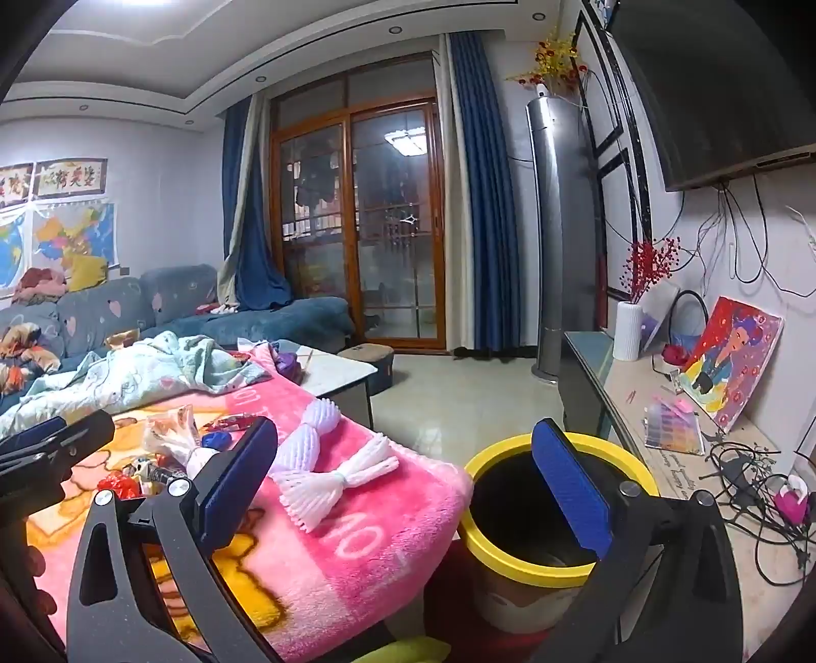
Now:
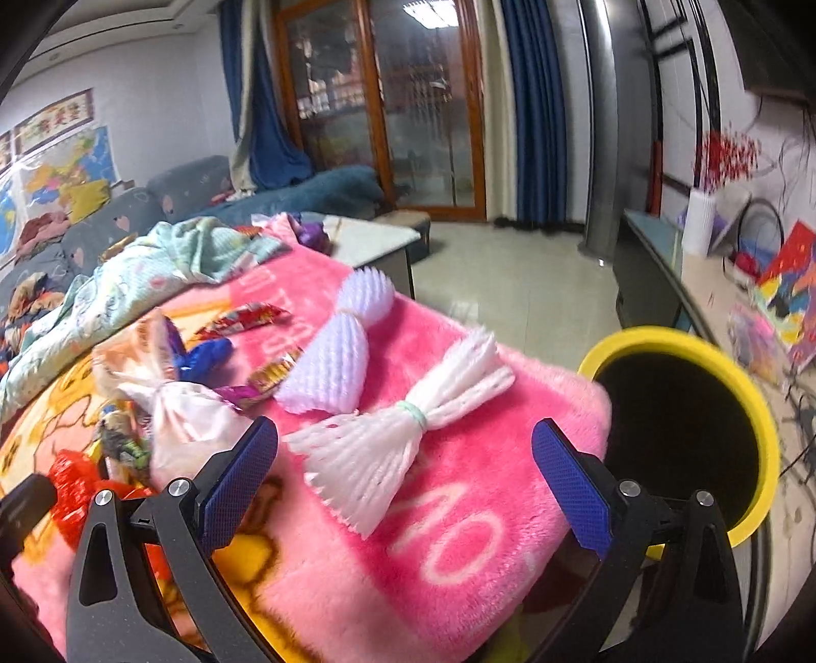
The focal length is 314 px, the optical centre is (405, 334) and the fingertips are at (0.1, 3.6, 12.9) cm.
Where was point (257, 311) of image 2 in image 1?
[249, 418]
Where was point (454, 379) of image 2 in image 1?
[362, 460]
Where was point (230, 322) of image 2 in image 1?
[230, 423]
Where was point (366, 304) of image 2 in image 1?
[320, 420]
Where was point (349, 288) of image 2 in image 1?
[311, 410]
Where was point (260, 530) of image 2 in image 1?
[248, 532]
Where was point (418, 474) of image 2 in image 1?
[340, 508]
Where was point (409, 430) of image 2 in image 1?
[336, 482]
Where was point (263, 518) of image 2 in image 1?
[251, 527]
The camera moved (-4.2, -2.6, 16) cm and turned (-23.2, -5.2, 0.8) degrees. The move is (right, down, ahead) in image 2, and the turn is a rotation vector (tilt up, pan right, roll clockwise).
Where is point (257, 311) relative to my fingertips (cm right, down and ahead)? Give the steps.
Match in image 1: (249, 418)
Lens distortion: too large to triangulate
Estimated depth ~ 29.5 cm
Right of the camera ~ -15.1 cm
Down from the camera ~ -2.3 cm
From the fingertips = (right, down, depth) - fingertips = (-15.1, -2.3, 29.5) - (0.1, 3.6, 12.9) = (-15.2, -5.9, 16.6) cm
If I closed now, would that point be between the fingertips? no
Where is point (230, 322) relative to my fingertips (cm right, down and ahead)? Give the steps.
Match in image 1: (230, 423)
Lens distortion: too large to triangulate
Estimated depth ~ 29.3 cm
Right of the camera ~ -18.3 cm
Down from the camera ~ -1.3 cm
From the fingertips = (right, down, depth) - fingertips = (-18.3, -1.3, 29.3) - (0.1, 3.6, 12.9) = (-18.4, -4.9, 16.4) cm
If I closed now, would that point be between the fingertips? no
